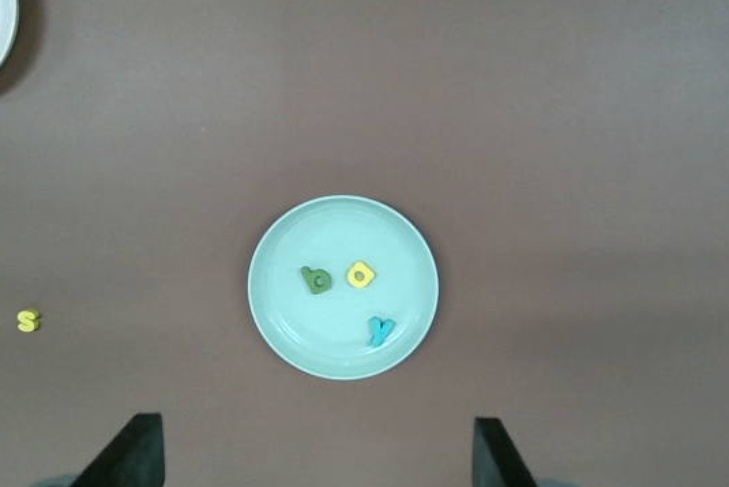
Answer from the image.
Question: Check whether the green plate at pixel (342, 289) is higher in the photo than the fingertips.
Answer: Yes

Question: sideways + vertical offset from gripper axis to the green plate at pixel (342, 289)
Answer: Left 2 millimeters and down 44 millimeters

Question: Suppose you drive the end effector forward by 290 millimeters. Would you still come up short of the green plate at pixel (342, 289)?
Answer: Yes

